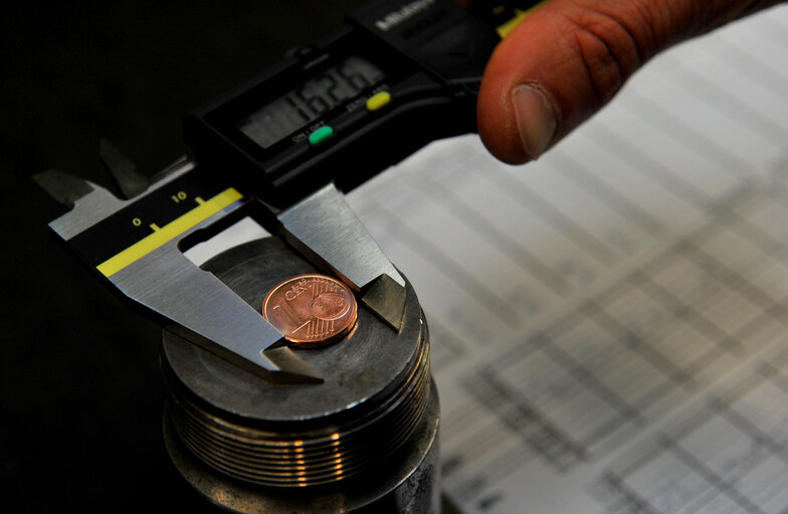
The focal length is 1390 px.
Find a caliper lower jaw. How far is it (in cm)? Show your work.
Pixel: (345, 250)
Edges: (299, 202), (404, 312)
Size in pixels = √((404 - 299)² + (312 - 202)²) = 152 px
Real size ≈ 2.7 cm
Distance = focal length × real size / size in pixels = 1390 × 2.7 / 152 = 24.7 cm
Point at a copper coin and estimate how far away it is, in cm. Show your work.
Pixel: (311, 309)
Edges: (262, 306), (355, 312)
Size in pixels = √((355 - 262)² + (312 - 306)²) = 93 px
Real size ≈ 1.5 cm
Distance = focal length × real size / size in pixels = 1390 × 1.5 / 93 = 22.4 cm
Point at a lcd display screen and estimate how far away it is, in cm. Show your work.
Pixel: (310, 101)
Edges: (246, 135), (374, 65)
Size in pixels = √((374 - 246)² + (135 - 65)²) = 146 px
Real size ≈ 2.8 cm
Distance = focal length × real size / size in pixels = 1390 × 2.8 / 146 = 26.7 cm
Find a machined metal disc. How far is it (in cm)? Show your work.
Pixel: (299, 412)
Edges: (168, 388), (429, 390)
Size in pixels = √((429 - 168)² + (390 - 388)²) = 261 px
Real size ≈ 4.2 cm
Distance = focal length × real size / size in pixels = 1390 × 4.2 / 261 = 22.4 cm
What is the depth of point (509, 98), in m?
0.28
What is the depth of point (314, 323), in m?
0.23
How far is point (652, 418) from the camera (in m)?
0.34
